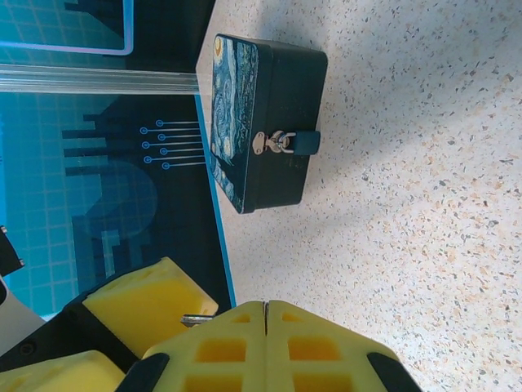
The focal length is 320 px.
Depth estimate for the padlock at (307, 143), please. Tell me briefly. The z-distance from the camera to the padlock at (307, 143) is 324 mm.
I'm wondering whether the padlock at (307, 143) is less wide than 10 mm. No.
